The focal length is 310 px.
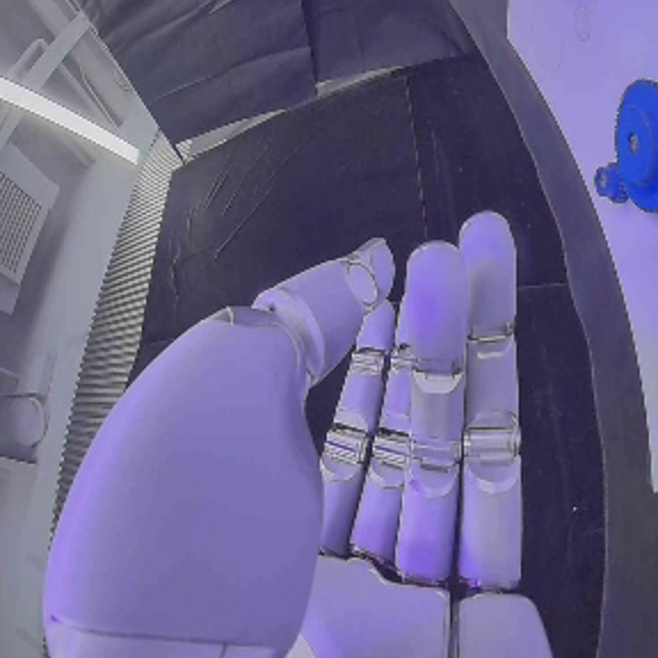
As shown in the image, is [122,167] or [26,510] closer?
[26,510]

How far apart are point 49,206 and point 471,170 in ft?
9.15

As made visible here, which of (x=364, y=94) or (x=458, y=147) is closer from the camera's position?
(x=458, y=147)

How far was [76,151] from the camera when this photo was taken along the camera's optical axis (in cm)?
193.7

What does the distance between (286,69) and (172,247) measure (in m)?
0.81

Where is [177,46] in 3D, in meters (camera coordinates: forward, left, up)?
(0.964, 0.554, 0.913)

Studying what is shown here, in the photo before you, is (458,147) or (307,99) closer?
(458,147)

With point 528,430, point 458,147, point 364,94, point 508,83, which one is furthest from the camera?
point 364,94

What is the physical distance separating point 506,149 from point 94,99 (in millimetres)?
3013

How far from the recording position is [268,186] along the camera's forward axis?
1.20 m

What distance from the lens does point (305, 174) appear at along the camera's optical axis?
3.736 ft

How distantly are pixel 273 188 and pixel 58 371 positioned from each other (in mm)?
1684

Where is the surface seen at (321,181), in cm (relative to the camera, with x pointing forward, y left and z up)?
(109.5, 2.2, 42.7)

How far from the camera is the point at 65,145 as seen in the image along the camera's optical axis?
6.148 ft

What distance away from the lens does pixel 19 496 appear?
3.811ft

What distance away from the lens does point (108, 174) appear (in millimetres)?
2007

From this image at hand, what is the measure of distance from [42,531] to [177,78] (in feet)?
6.78

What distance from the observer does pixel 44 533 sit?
1140mm

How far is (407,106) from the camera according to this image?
106.3 cm

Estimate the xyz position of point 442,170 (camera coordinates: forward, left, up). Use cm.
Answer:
(92.7, -36.1, 40.3)

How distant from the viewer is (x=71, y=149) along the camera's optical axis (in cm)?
191.5

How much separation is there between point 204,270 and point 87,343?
41.63 inches

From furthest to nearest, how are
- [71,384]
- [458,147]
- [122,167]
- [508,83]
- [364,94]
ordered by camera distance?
[122,167] > [71,384] > [364,94] > [458,147] > [508,83]
